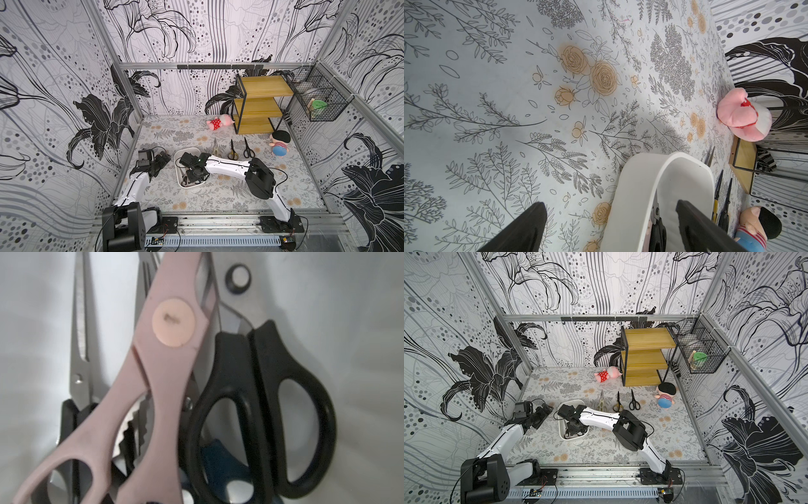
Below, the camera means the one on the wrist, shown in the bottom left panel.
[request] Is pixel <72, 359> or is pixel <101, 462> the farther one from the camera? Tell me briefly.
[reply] Pixel <72, 359>, I'd say.
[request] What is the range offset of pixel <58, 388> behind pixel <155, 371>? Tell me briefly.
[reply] Around 2.5cm deeper.
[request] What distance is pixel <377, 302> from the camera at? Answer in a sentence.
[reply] It's roughly 10.4cm from the lens.
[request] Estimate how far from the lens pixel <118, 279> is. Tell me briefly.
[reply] Somewhere near 10.1cm.
